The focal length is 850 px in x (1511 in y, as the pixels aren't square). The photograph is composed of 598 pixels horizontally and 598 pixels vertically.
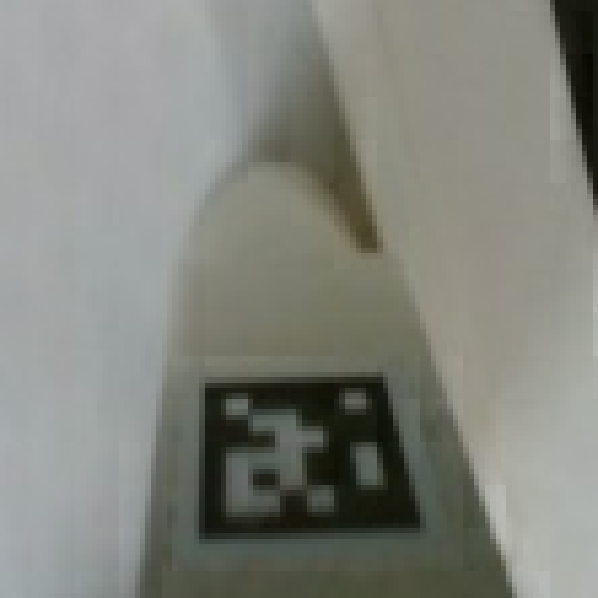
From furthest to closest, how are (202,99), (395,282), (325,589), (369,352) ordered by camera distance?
(202,99), (395,282), (369,352), (325,589)

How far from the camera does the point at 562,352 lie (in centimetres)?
12.3

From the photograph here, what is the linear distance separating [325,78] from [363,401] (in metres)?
0.06

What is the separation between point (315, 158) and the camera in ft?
0.46

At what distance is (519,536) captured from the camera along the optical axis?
0.13 meters

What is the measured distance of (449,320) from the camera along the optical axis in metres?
0.12

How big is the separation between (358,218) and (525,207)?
30 mm

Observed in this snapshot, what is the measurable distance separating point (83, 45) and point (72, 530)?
4.8 cm

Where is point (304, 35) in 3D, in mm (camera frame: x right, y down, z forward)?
(1, -24, 137)

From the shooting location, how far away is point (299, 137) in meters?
0.14

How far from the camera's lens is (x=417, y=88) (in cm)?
11.4

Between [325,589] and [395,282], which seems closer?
[325,589]

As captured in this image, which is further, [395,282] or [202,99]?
[202,99]

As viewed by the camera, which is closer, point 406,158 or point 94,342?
point 406,158

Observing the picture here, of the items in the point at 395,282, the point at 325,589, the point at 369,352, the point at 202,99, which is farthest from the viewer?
the point at 202,99

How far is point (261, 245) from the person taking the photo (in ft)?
0.42

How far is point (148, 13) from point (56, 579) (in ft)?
0.19

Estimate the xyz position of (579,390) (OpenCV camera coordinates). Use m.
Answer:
(0.040, 0.007, 0.124)

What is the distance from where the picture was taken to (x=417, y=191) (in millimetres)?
117

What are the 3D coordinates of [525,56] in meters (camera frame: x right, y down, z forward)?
(0.030, -0.018, 0.115)

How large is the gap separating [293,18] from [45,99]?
4.0cm

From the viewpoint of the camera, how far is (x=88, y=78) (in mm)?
135
